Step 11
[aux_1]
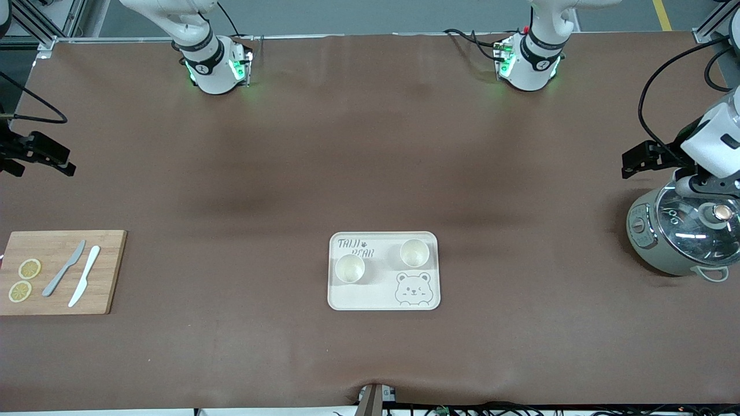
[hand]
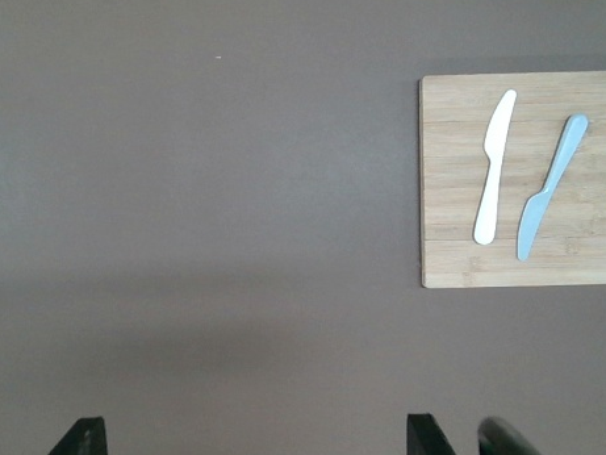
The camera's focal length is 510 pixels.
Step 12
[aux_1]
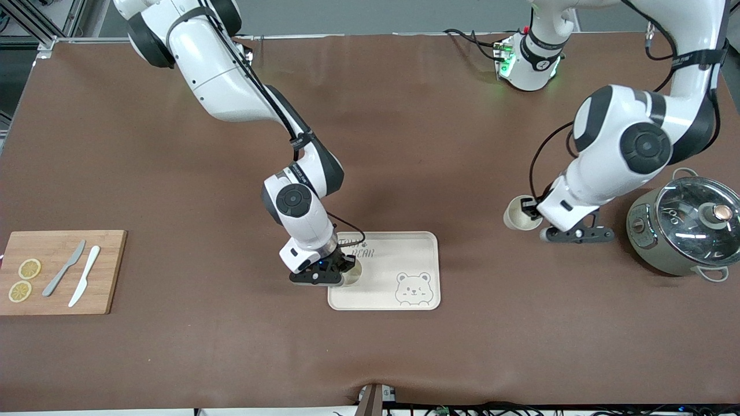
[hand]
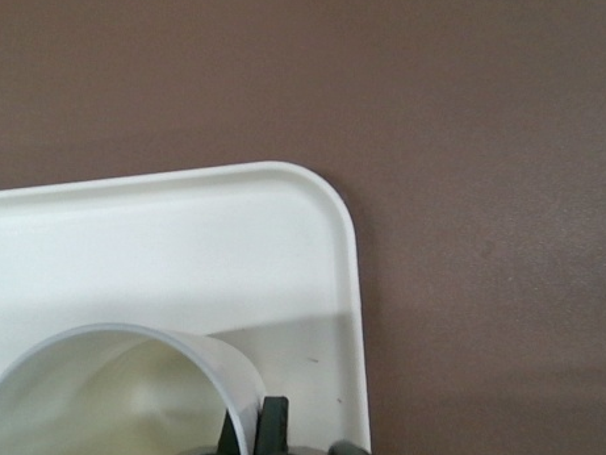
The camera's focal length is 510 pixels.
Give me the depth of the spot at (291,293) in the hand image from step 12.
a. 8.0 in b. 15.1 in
a.
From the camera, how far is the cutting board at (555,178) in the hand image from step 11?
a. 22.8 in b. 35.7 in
a.
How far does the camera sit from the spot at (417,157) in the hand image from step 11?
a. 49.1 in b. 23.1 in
b.
